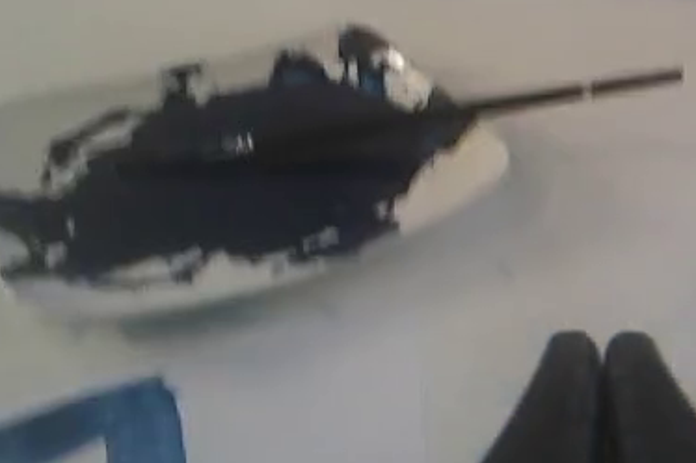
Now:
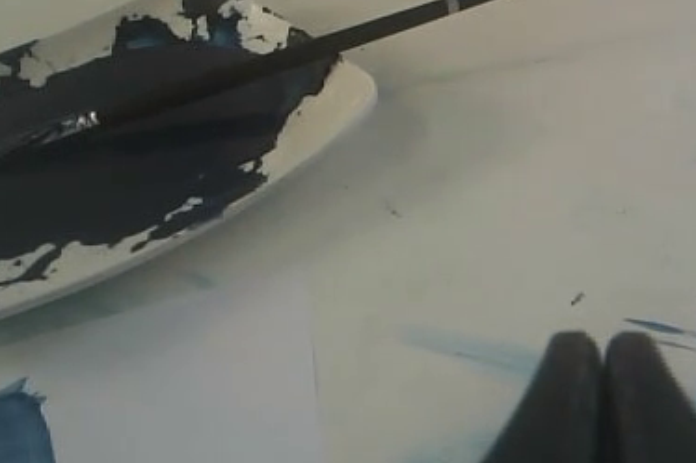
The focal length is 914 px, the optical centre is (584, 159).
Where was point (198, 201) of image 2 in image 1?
[334, 232]
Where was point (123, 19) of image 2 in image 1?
[283, 53]
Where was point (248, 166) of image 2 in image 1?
[382, 206]
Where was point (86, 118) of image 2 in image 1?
[244, 142]
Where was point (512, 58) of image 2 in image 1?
[632, 145]
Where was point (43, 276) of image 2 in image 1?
[190, 281]
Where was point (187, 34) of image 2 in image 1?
[338, 76]
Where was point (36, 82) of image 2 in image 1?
[200, 101]
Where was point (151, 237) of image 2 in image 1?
[289, 262]
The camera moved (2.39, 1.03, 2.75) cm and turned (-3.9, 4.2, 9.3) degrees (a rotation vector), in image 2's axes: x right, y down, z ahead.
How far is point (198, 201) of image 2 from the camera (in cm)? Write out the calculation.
Same point in image 1: (334, 232)
Lens distortion: small
With the camera's turn undone = (334, 232) rotated by (3.9, -4.2, -9.3) degrees = (272, 216)
Parallax in x = 272 - 198 = 74 px
Pixels from centre = 272 - 584 = -312 px
Depth = (focal length · move right - pixels from centre · move ahead) / parallax = (914 · 2.39 - (-312) · 2.75) / 74 = (2184.46 - (-858)) / 74 = 3042.46 / 74 = 41.1 cm
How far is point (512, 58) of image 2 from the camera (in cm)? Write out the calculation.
Same point in image 1: (632, 145)
Lens distortion: small
With the camera's turn undone = (632, 145) rotated by (3.9, -4.2, -9.3) degrees = (557, 81)
Parallax in x = 557 - 512 = 45 px
Pixels from centre = 557 - 584 = -27 px
Depth = (focal length · move right - pixels from centre · move ahead) / parallax = (914 · 2.39 - (-27) · 2.75) / 45 = (2184.46 - (-74.25)) / 45 = 2258.71 / 45 = 50.2 cm
